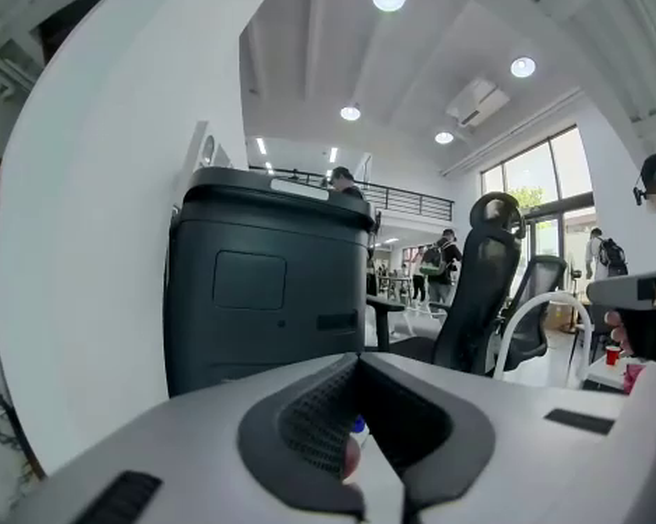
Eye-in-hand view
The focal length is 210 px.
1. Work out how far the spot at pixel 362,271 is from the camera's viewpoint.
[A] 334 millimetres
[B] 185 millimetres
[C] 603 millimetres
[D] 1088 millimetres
C
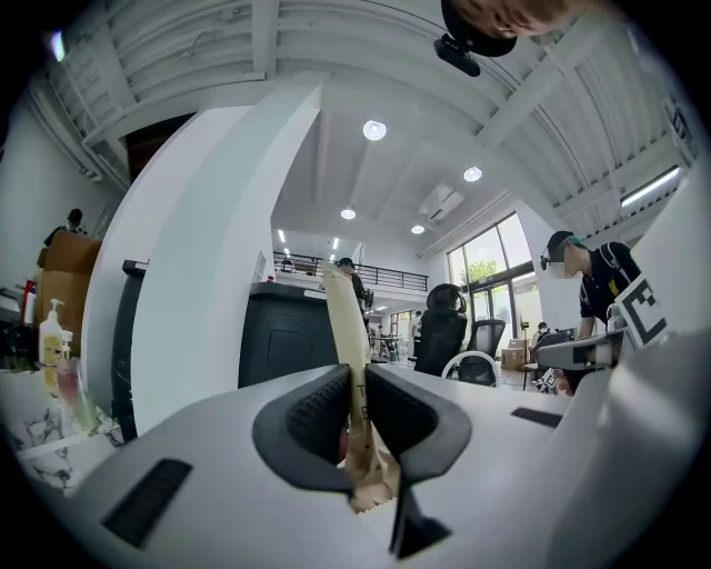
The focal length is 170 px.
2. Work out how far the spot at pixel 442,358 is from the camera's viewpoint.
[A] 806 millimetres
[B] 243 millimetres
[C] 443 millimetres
A
